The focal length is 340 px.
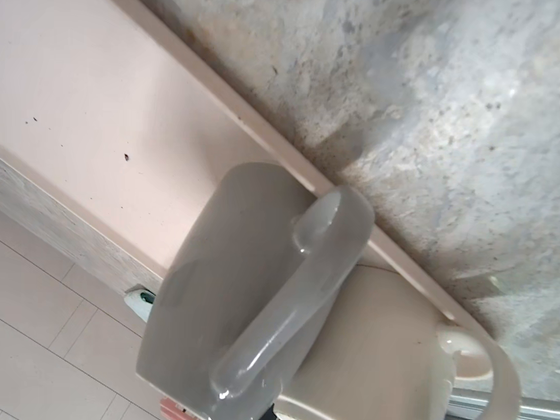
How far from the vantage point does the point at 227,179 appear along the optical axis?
17.2cm

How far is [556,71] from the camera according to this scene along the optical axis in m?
0.100

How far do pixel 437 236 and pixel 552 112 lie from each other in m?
0.061

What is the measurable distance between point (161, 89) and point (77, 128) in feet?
0.340

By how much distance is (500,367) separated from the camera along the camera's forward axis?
0.142 metres

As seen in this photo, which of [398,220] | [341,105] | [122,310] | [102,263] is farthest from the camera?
[122,310]

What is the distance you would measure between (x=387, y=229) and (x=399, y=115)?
2.26 inches

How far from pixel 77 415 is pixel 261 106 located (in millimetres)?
777

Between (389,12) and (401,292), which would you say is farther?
(401,292)

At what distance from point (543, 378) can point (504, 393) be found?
8.8 centimetres

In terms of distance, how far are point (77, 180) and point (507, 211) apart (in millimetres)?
311

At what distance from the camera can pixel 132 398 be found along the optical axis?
0.689m

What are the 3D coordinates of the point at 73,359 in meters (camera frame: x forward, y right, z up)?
(0.653, -0.446, -0.300)

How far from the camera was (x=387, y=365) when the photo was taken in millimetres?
156

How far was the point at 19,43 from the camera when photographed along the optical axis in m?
0.183

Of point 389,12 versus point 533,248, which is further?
point 533,248

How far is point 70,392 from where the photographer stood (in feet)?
2.078

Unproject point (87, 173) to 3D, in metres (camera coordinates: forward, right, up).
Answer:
(0.274, -0.162, 0.028)

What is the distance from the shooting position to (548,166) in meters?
0.117

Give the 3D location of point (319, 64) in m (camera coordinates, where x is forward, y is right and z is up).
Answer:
(0.124, 0.012, 0.044)

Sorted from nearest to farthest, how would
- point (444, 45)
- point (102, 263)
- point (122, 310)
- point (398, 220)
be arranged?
1. point (444, 45)
2. point (398, 220)
3. point (102, 263)
4. point (122, 310)

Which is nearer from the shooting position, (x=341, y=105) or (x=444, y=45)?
(x=444, y=45)

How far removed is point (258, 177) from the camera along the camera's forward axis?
158 mm
